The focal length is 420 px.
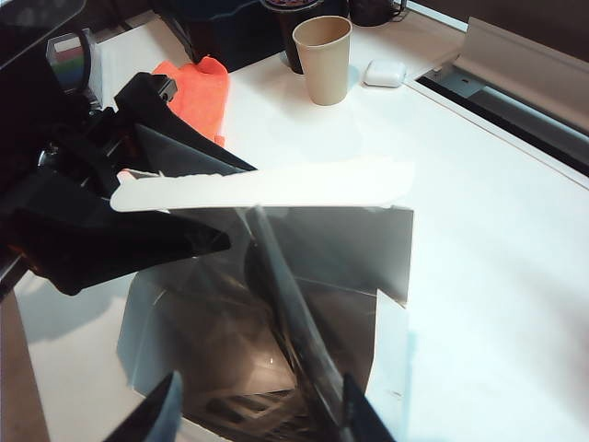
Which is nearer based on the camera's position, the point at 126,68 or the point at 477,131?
the point at 477,131

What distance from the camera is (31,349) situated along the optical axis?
1.323 feet

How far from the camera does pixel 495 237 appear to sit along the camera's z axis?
0.413 meters

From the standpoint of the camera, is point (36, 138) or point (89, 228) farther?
point (36, 138)

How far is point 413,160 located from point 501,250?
0.483 feet

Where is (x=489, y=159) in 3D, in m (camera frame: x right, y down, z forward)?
(0.216, -0.068, 0.479)

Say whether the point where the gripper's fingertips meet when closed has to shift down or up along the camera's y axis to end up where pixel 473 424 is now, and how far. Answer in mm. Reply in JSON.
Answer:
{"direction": "down", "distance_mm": 116}

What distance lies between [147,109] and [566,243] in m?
0.385

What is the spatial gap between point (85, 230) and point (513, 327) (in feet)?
1.098

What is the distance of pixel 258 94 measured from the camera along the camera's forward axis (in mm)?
627

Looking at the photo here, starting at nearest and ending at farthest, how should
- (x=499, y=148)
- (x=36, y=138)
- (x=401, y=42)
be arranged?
(x=36, y=138), (x=499, y=148), (x=401, y=42)

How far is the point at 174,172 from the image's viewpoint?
231 millimetres

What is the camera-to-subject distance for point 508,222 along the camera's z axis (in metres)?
0.422

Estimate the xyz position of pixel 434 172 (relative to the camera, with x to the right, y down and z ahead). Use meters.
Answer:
(0.154, -0.054, 0.478)

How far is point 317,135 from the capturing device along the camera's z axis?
0.548 metres

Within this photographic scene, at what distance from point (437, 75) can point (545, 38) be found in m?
0.135

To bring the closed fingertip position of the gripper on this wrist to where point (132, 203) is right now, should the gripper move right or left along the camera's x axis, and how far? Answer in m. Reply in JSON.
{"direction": "left", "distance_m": 0.054}

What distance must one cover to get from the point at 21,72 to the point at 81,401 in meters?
0.294

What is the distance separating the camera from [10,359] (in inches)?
15.76

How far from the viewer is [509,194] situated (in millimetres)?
444

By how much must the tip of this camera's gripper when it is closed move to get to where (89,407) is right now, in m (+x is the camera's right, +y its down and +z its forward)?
(-0.171, 0.124, 0.265)

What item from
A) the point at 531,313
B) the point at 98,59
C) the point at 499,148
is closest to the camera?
the point at 531,313

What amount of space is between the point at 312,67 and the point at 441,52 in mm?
221

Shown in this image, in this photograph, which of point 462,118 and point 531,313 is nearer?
point 531,313

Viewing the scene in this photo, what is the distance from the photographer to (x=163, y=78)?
0.872 feet

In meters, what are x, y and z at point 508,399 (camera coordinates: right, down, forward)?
(0.159, 0.137, 0.321)

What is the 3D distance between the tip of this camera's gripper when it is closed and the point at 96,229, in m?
0.119
